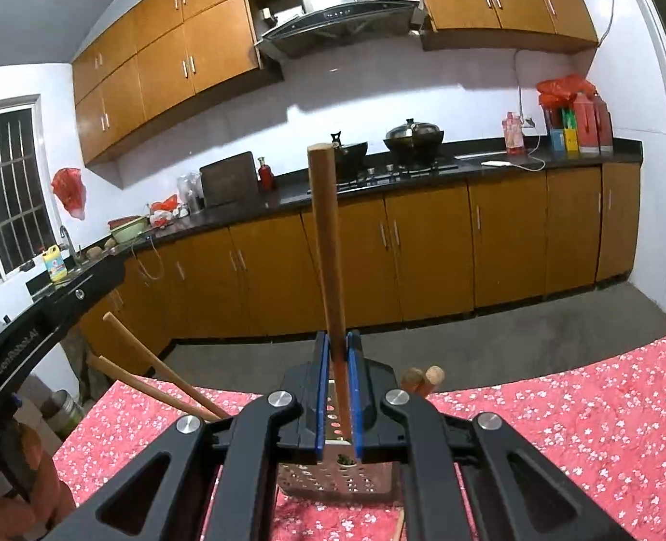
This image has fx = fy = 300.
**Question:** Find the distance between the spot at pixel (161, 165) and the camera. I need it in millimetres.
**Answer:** 1907 millimetres

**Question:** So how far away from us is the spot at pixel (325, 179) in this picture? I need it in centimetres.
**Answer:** 7.7 centimetres

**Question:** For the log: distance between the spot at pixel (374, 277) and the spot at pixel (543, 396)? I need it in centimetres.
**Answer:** 111.1 centimetres

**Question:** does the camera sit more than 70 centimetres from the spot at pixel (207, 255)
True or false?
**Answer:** True

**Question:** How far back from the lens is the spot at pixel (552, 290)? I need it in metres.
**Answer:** 1.271 metres

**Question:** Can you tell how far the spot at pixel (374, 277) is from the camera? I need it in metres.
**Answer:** 1.393 metres

